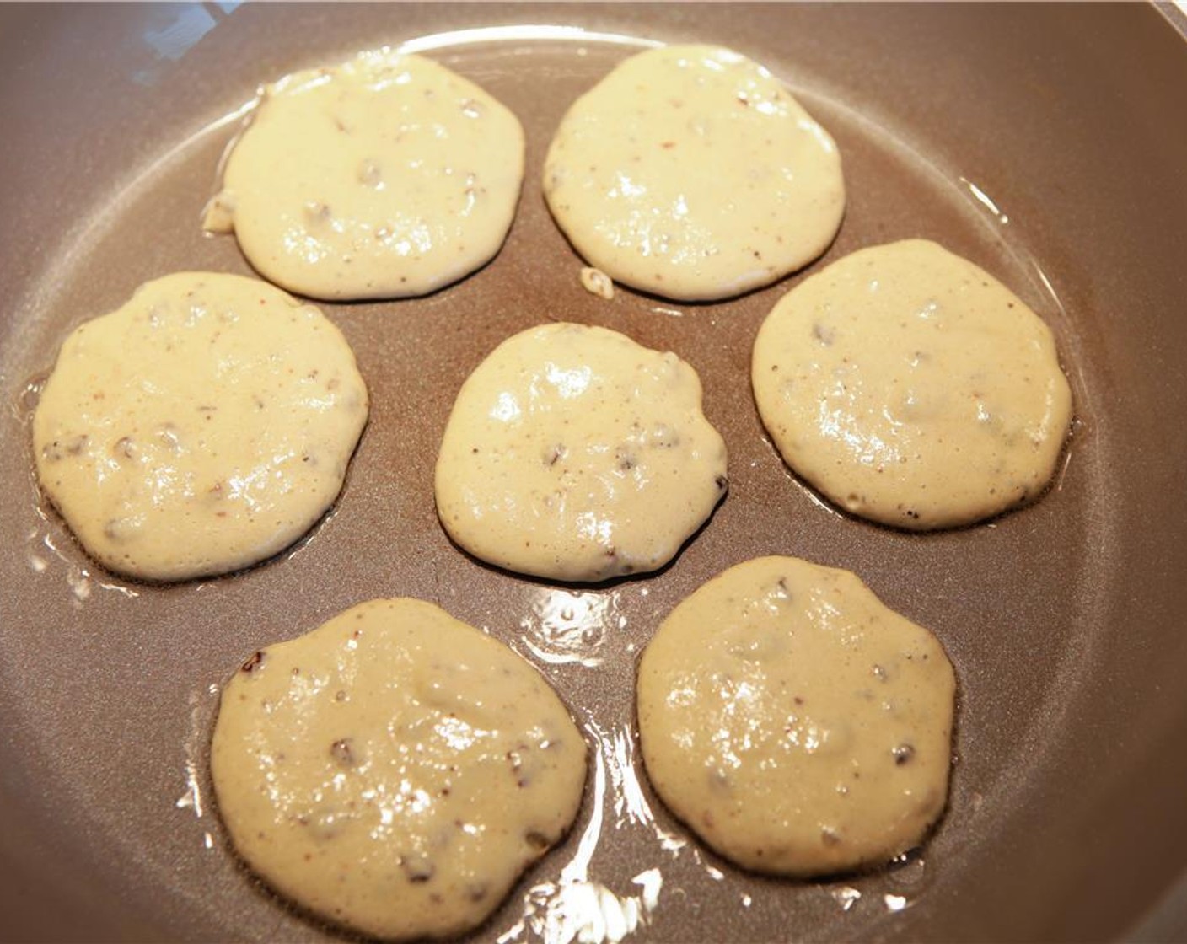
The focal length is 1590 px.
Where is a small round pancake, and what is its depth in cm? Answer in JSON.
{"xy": [197, 426], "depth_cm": 34.1}
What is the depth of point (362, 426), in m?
0.350
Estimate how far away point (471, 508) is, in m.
0.336
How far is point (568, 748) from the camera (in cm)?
31.8
